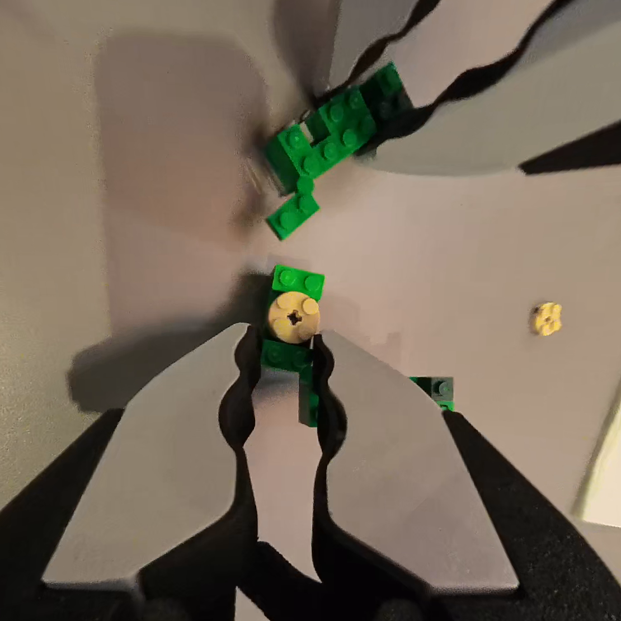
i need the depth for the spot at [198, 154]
About 14.3 cm.
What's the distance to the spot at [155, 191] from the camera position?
About 13.7 cm.
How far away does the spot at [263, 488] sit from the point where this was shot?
About 16.2 cm.
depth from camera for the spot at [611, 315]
About 25.5 cm.
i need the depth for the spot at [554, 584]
About 6.1 cm.
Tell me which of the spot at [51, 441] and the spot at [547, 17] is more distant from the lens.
The spot at [51, 441].
